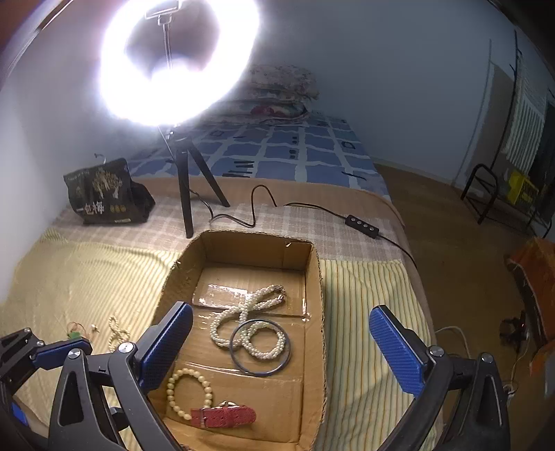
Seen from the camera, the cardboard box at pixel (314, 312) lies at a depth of 235 millimetres.
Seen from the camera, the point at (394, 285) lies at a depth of 296 millimetres.
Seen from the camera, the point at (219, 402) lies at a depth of 180 millimetres.
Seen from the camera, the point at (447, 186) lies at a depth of 1420 millimetres.
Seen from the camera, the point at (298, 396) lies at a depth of 191 millimetres.
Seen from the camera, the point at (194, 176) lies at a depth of 526 millimetres.
